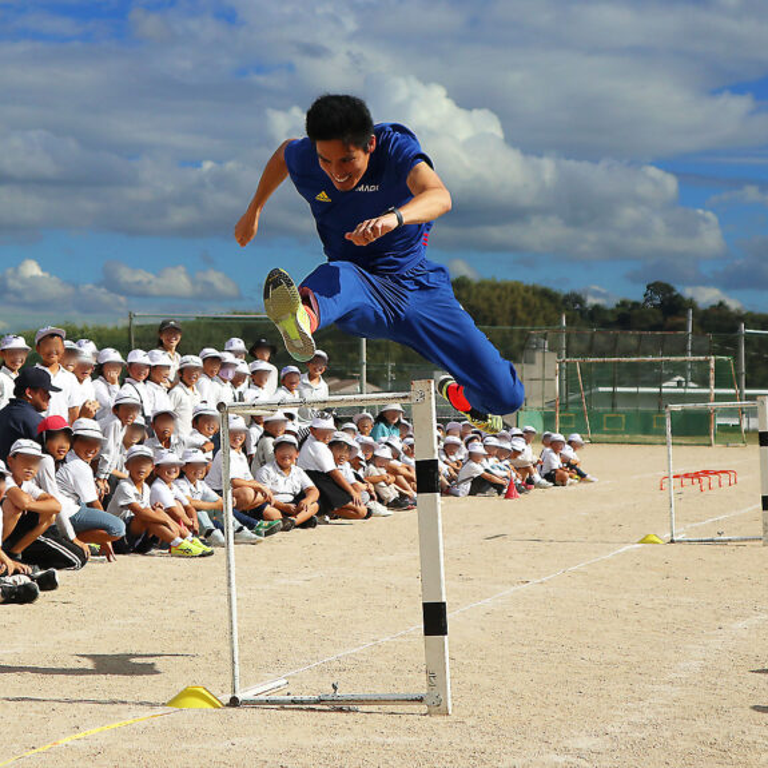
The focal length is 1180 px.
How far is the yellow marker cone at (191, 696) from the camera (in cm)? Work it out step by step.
Opposite edges: (165, 703), (224, 702)
Physical size ≈ 26.2 cm
Size in pixels = sqrt((224 - 165)^2 + (703 - 702)^2) = 59 px
Depth = focal length * physical size / size in pixels = 1180 * 26.2 / 59 = 524.0 cm
